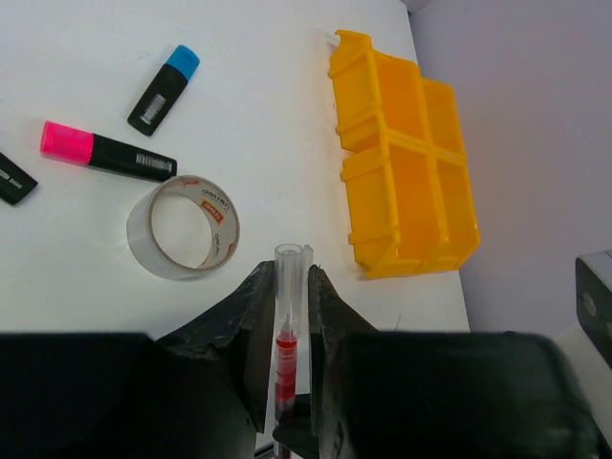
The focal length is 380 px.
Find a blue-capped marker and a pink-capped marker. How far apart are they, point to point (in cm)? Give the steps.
Blue-capped marker: at (175, 74), depth ≈ 35.8 cm
Pink-capped marker: at (79, 147), depth ≈ 28.9 cm
Offset across the image ≈ 10.0 cm
Depth offset = 35.8 − 28.9 = 6.9 cm
Total distance = √(offset across the image² + depth offset²) = √(10.0² + 6.9²) = 12.1 cm
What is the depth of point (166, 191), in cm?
33.4
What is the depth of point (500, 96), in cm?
69.0
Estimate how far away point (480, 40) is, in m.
0.714
